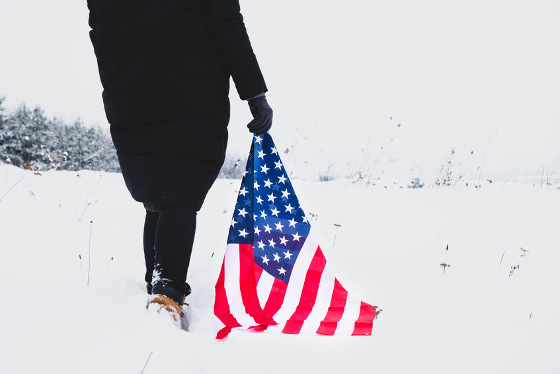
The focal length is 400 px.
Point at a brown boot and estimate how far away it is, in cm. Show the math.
Position in the image: (167, 306)
Endpoints: (151, 297), (182, 315)
Size in the image = √((182 − 151)² + (315 − 297)²) = 36 px
Actual size ≈ 11.6 cm
Depth = focal length × actual size ÷ size in the image = 400 × 11.6 ÷ 36 = 128.9 cm
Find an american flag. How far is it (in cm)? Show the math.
Position in the image: (280, 262)
Endpoints: (254, 137), (305, 331)
Size in the image = √((305 − 254)² + (331 − 137)²) = 201 px
Actual size ≈ 81.3 cm
Depth = focal length × actual size ÷ size in the image = 400 × 81.3 ÷ 201 = 161.8 cm
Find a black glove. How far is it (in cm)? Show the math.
Position in the image: (260, 115)
Endpoints: (260, 96), (260, 134)
Size in the image = 134 − 96 = 38 px
Actual size ≈ 14.1 cm
Depth = focal length × actual size ÷ size in the image = 400 × 14.1 ÷ 38 = 148.4 cm
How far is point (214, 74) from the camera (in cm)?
141.4
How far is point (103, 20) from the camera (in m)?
1.38
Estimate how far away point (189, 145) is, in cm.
135.2
